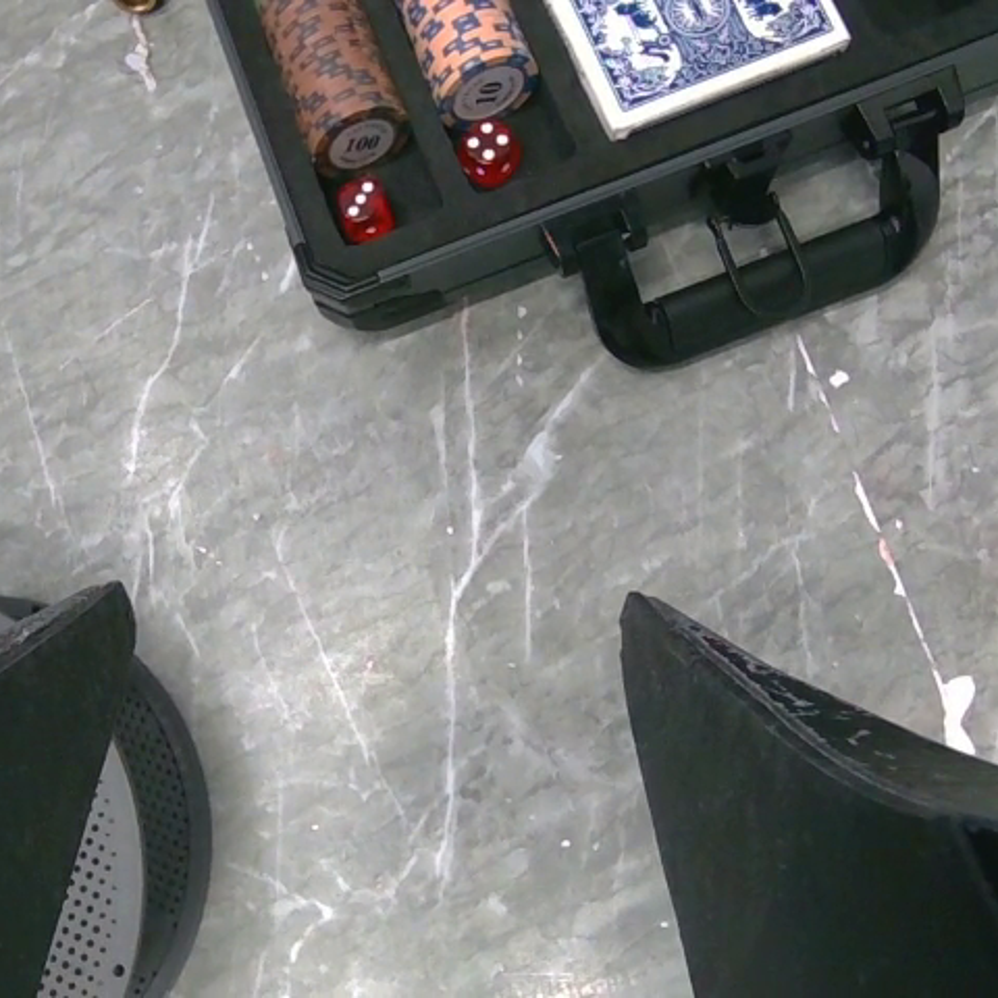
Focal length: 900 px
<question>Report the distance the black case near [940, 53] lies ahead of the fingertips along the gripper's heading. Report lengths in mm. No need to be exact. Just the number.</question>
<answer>245</answer>
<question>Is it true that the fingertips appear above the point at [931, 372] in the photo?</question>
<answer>no</answer>
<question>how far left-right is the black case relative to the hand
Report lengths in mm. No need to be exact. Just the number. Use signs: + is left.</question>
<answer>-193</answer>
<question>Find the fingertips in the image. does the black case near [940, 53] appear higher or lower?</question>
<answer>higher</answer>
